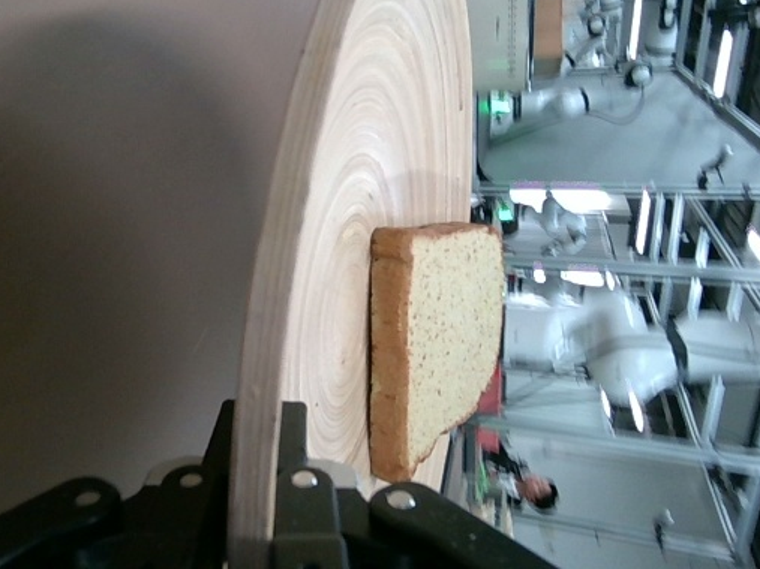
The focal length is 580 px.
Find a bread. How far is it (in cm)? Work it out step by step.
Pixel: (435, 273)
Edges: (435, 442), (437, 225)
Size in pixels = √((437 - 435)² + (442 - 225)²) = 217 px
Physical size ≈ 10.3 cm
Distance from the camera = focal length × physical size / size in pixels = 580 × 10.3 / 217 = 27.5 cm
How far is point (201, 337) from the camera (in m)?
0.346
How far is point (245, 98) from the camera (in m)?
0.389
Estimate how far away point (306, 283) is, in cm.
20.4
